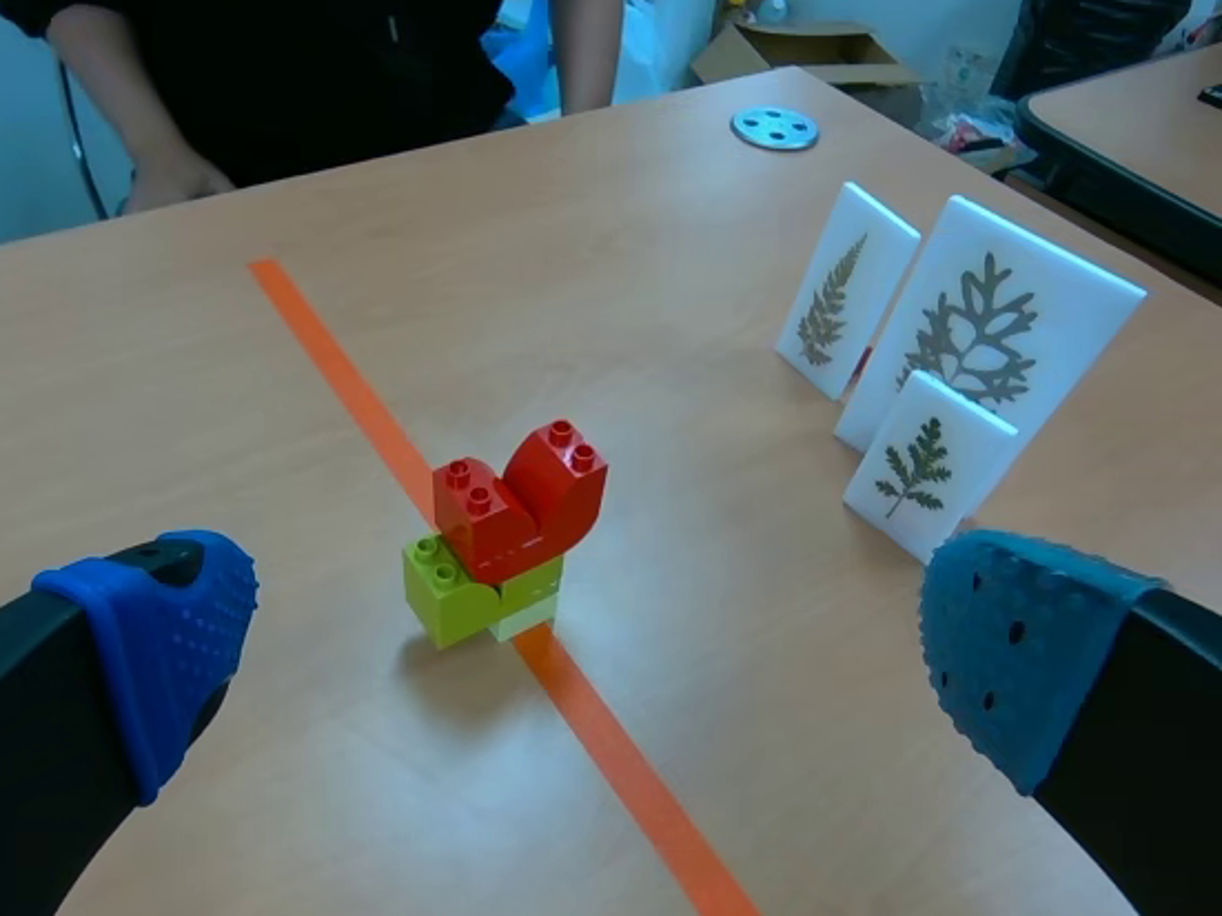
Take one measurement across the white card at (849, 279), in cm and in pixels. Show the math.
True size ≈ 10.9 cm
Edge pixels: (803, 372), (885, 207)
Size in the image = √((885 - 803)² + (372 - 207)²) = 184 px
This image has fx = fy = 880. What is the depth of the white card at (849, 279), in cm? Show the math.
Distance from the camera = focal length × true size / size in the image = 880 × 10.9 / 184 = 52.1 cm
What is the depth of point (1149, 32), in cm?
170.5
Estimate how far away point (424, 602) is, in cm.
37.1
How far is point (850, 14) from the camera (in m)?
2.081
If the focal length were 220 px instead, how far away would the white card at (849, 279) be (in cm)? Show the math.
Distance from the camera = focal length × true size / size in the image = 220 × 10.9 / 184 = 13.0 cm
